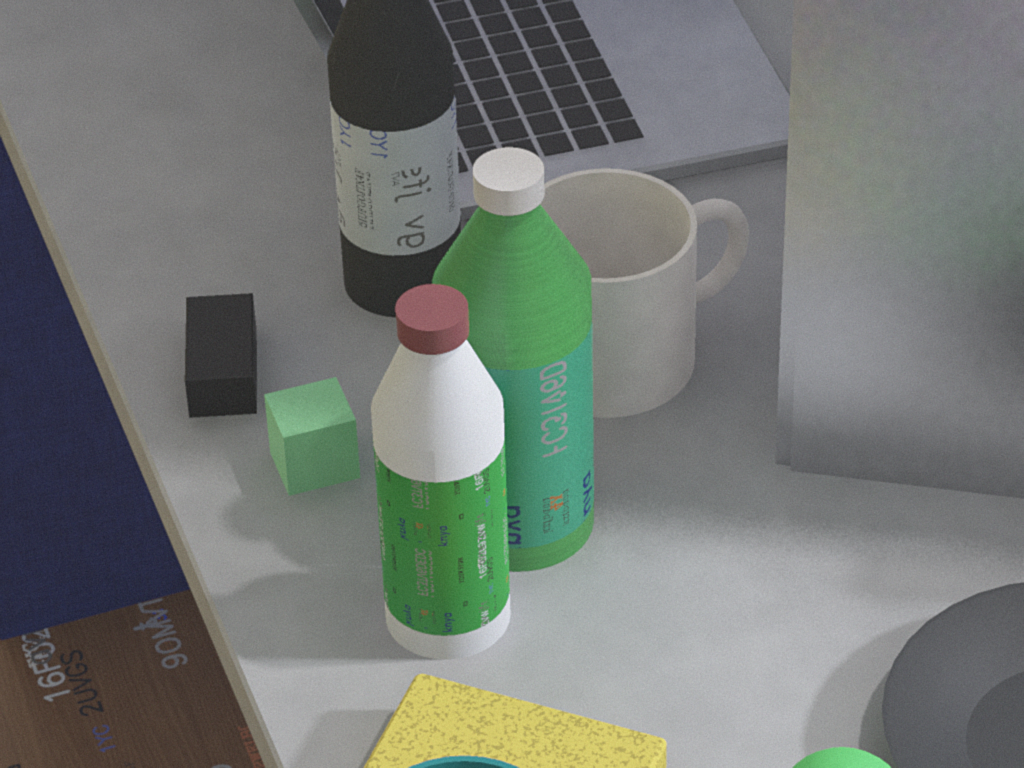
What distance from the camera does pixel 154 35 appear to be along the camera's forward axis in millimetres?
1802

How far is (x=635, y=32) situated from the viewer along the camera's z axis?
177.3 centimetres

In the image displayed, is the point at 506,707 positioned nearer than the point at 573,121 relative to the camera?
Yes

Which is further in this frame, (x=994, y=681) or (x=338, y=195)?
(x=338, y=195)

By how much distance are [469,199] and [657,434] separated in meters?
0.191

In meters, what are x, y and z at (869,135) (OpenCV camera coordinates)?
(0.153, -0.106, 1.388)

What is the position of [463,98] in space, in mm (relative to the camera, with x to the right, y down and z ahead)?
(-26, -152, 1729)

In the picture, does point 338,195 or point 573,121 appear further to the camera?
point 573,121

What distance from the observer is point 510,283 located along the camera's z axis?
138.0cm

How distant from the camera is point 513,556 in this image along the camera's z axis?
1.472 m

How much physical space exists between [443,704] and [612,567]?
0.432 ft

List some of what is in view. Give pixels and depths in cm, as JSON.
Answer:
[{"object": "mug", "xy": [649, 303], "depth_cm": 151.5}, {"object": "bottle", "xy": [441, 483], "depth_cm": 136.8}]

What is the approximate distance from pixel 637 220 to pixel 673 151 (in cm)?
12.4

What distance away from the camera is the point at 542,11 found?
1.790m

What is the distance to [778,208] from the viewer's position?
167.3 centimetres

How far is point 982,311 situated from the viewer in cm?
143.9

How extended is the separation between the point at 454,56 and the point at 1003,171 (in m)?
0.453

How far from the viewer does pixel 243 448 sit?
5.071 ft
